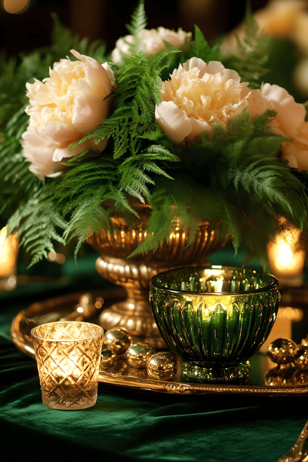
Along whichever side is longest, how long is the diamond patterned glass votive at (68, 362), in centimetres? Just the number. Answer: 7.1
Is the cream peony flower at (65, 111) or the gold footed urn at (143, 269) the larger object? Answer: gold footed urn
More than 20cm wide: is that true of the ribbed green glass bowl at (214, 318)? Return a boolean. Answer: False
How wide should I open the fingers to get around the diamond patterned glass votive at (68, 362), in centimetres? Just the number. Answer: 5.0
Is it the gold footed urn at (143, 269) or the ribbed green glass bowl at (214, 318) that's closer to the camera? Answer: ribbed green glass bowl
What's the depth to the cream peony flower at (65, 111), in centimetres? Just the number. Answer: 69.5
